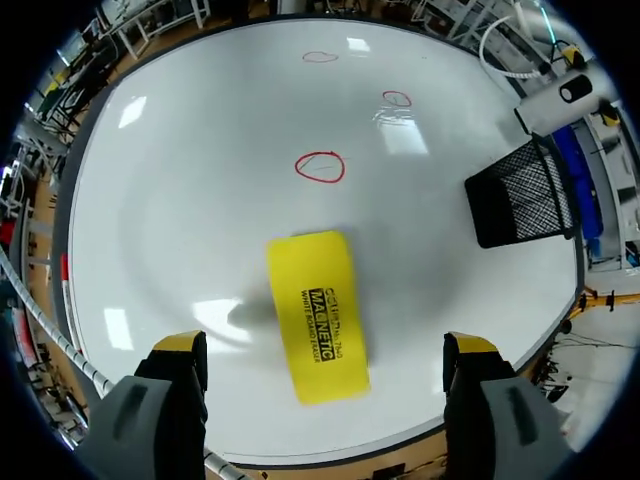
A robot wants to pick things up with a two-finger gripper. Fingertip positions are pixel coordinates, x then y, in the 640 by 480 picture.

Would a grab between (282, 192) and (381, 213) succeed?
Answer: No

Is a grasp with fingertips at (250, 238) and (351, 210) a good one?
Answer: No

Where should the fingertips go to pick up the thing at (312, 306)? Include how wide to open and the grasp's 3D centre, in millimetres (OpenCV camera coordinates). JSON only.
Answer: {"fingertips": [[267, 327], [369, 309]], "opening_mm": 71, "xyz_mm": [-4, 50, 135]}

